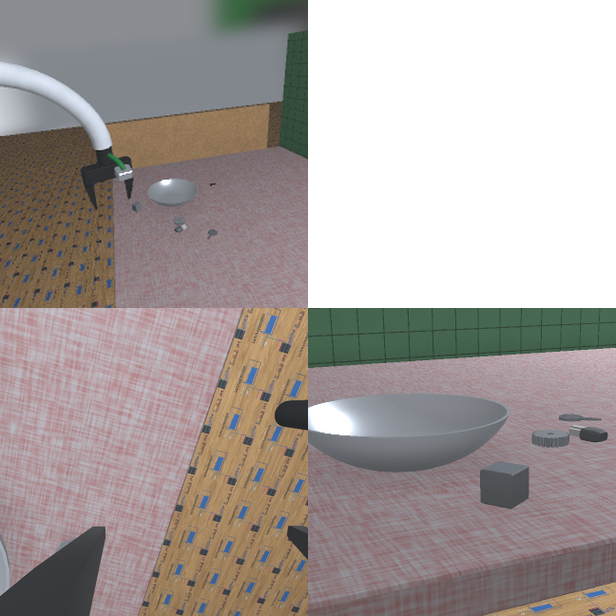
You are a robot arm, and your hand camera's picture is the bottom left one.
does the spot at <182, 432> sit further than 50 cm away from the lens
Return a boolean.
false
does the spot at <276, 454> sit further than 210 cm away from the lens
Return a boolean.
false
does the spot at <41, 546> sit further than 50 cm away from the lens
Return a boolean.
false
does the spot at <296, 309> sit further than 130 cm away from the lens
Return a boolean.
false
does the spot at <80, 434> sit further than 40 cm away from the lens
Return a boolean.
false
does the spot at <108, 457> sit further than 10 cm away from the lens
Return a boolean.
true
